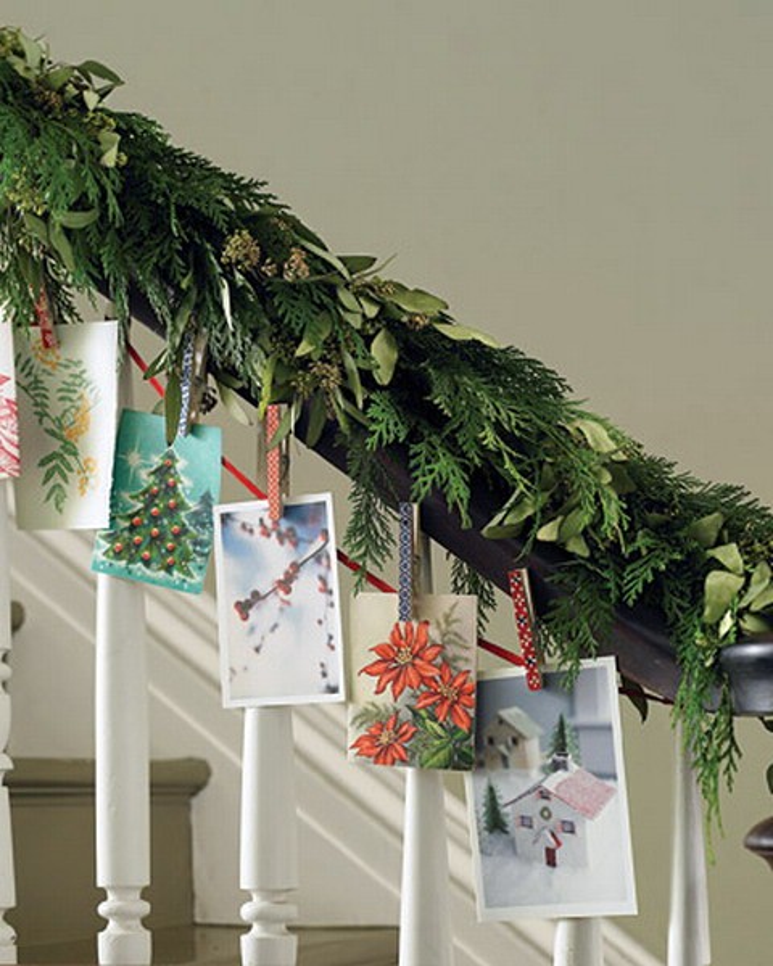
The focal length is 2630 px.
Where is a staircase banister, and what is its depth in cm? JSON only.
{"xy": [495, 557], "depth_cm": 192.4}
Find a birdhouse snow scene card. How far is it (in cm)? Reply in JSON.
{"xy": [551, 797], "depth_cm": 189.5}
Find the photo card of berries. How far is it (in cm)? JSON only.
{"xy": [279, 602], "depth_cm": 193.8}
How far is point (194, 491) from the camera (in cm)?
197.7
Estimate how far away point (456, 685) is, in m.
1.91
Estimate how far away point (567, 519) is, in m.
1.89
